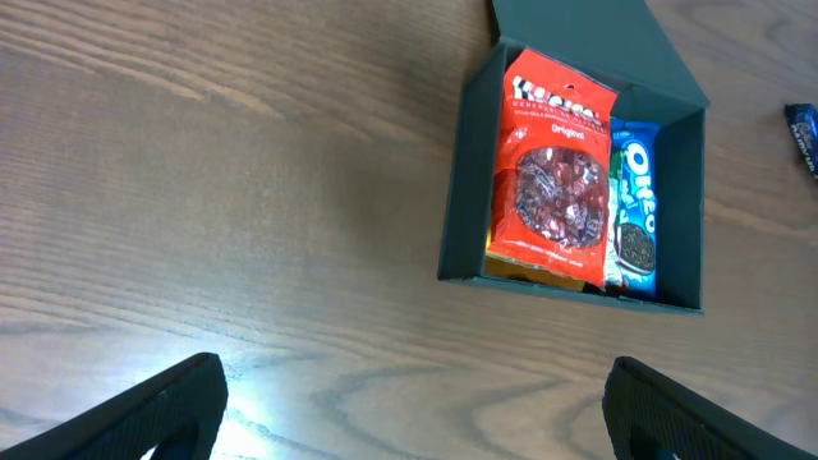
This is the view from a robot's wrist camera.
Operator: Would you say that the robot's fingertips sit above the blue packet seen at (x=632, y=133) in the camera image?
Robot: No.
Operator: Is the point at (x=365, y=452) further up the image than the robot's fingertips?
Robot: No.
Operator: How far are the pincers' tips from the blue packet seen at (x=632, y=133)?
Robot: Around 38.3 centimeters.
